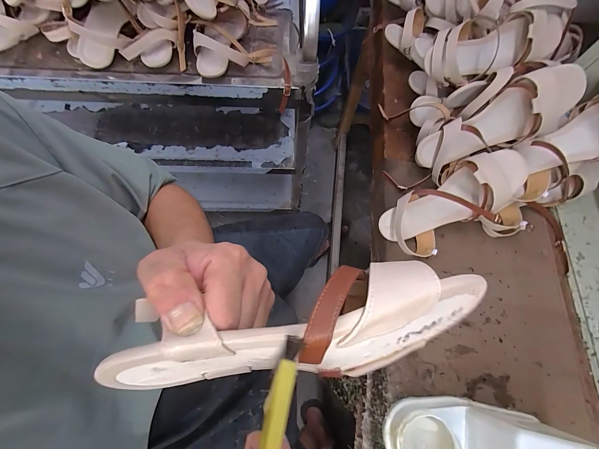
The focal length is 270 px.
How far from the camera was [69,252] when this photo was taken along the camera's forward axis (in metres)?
0.22

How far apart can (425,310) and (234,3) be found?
0.56 metres

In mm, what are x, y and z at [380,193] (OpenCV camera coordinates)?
(149, -56, 494)

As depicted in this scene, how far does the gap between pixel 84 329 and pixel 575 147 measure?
2.226 ft

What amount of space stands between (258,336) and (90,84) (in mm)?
603

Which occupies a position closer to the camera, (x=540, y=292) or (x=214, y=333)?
(x=214, y=333)

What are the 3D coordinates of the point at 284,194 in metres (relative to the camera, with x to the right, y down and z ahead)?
(-0.058, -0.117, 1.061)

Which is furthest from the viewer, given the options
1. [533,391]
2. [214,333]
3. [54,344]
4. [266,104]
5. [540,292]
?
[266,104]

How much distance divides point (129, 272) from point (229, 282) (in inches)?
6.82

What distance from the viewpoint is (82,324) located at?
0.729ft

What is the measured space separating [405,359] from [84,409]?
0.37 metres

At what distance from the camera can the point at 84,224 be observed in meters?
0.24

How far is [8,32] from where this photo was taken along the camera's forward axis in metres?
0.47

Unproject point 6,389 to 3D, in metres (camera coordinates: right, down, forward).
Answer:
(-0.191, 0.108, 0.176)

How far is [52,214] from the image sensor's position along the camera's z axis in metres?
0.21

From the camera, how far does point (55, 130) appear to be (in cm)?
23.6

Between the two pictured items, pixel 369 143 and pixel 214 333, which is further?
pixel 369 143

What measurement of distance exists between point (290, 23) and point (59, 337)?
663 millimetres

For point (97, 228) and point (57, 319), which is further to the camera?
point (97, 228)

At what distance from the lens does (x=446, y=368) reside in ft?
1.26

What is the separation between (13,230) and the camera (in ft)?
0.63

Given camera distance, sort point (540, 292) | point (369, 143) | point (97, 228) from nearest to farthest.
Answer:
point (97, 228)
point (540, 292)
point (369, 143)

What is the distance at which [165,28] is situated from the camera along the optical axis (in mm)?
500
